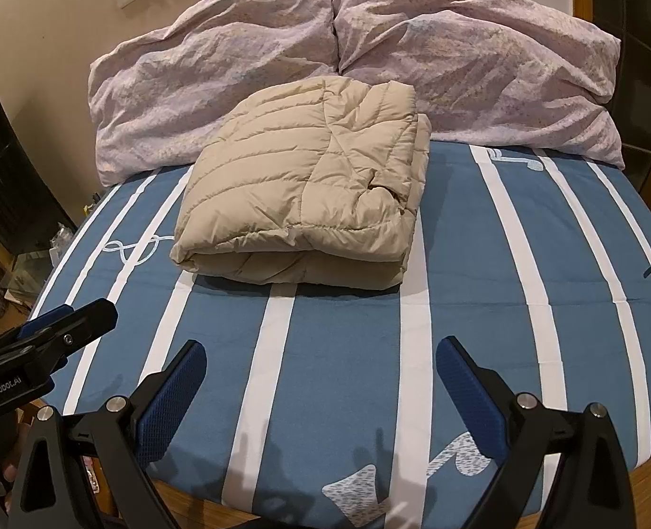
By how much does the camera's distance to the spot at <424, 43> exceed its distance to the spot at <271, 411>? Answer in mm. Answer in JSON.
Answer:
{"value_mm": 113}
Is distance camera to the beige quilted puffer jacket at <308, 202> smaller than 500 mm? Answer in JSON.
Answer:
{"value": true}
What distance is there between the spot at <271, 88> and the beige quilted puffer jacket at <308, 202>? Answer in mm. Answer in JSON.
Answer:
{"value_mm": 259}
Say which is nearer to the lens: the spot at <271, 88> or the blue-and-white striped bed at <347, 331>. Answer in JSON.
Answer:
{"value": "blue-and-white striped bed at <347, 331>"}
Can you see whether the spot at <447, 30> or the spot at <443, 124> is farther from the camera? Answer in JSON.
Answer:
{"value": "spot at <443, 124>"}
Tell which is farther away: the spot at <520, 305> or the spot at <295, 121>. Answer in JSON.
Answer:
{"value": "spot at <295, 121>"}
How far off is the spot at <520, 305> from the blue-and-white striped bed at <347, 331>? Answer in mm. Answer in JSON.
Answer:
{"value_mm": 173}
